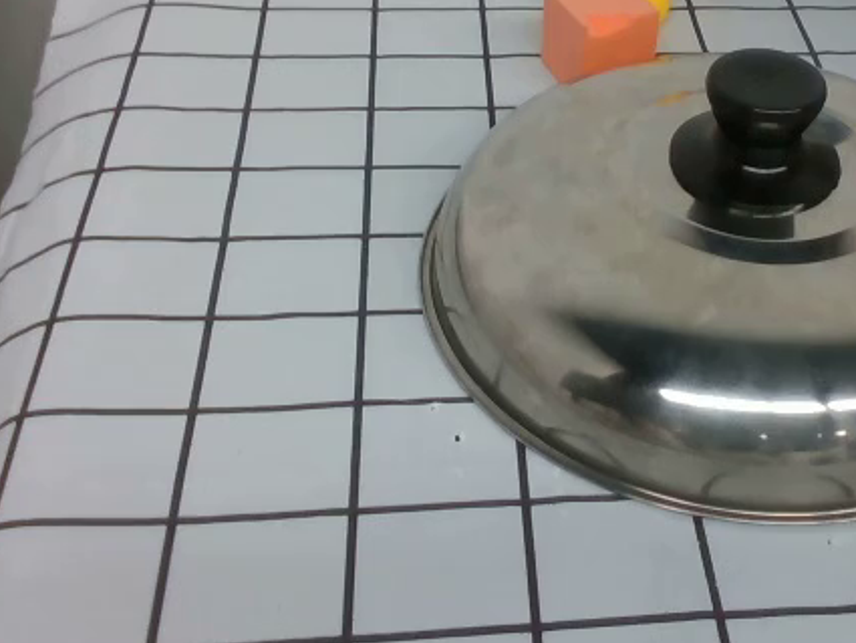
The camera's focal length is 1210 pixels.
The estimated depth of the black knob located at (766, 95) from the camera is 36 cm.
